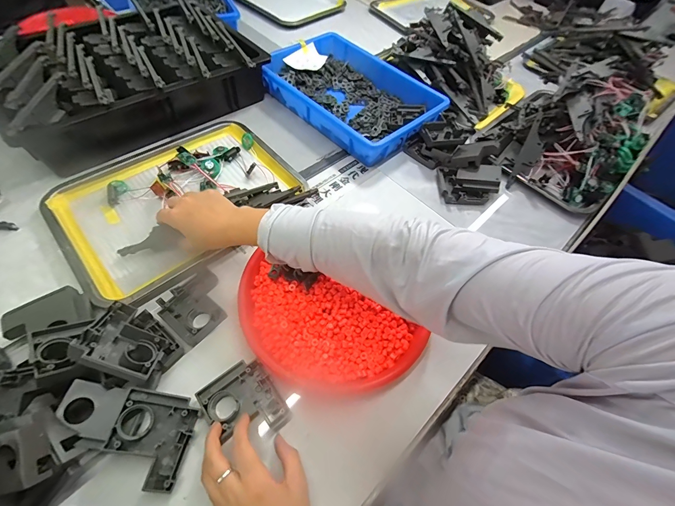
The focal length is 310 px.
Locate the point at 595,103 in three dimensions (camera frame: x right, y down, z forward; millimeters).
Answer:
(461, -267, 548)

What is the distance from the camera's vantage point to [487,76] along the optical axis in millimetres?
727

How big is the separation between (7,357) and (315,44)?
0.839 meters

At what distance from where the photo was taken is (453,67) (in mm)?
671

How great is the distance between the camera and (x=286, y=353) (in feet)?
1.221

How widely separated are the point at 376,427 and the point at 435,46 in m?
0.743

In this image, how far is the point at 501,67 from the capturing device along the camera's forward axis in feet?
2.516

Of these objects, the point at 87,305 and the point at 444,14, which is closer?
the point at 87,305

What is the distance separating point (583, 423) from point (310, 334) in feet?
0.880

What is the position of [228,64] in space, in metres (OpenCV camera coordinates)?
(-0.214, -0.370, 0.600)

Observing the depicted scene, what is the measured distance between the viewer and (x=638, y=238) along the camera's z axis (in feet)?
2.422

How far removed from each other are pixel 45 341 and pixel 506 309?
0.442 meters

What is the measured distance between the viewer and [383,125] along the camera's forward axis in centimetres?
64.3

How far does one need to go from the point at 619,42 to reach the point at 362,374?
1.010m

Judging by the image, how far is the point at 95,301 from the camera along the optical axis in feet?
1.284

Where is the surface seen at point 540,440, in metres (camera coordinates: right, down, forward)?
(0.137, 0.127, 0.206)

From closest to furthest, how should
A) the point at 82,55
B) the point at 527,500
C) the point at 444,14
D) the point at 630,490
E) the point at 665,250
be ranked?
the point at 630,490
the point at 527,500
the point at 82,55
the point at 444,14
the point at 665,250

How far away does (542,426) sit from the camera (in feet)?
0.696

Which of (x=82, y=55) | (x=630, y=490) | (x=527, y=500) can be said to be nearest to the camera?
(x=630, y=490)

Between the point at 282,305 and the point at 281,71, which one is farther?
the point at 281,71

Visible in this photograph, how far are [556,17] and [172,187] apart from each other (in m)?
1.341

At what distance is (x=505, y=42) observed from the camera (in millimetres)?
1074

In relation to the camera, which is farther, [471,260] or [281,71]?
[281,71]
